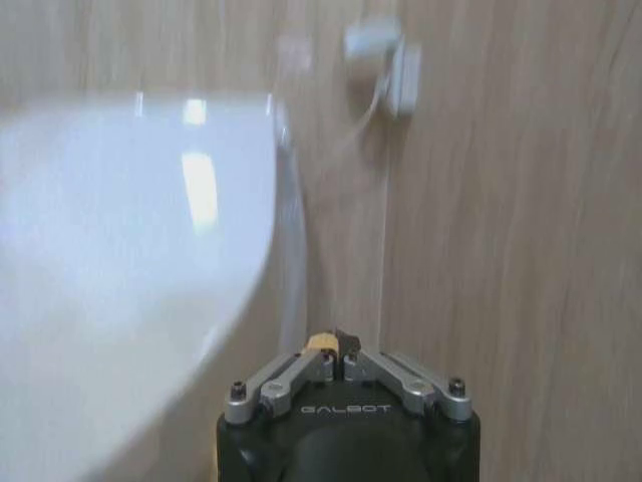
how far away is the point at (353, 107) from the camera in this shot
1. 1.20 m
2. 0.72 m
2. 0.72 m
Report the point-to-point distance between the point at (317, 39) and the point at (213, 29).
1. 0.22 m
2. 0.37 m
1. 0.22 m
i need the depth for the point at (317, 39)
1. 0.69 m
2. 0.30 m
3. 0.45 m
4. 0.19 m
1. 0.69 m
Checking: how far is the point at (213, 29) from my camera right now?
1. 0.42 m
2. 0.68 m
2. 0.68 m
Find the distance between the point at (111, 76) and the camera.
1. 0.36 m
2. 0.69 m
2. 0.69 m
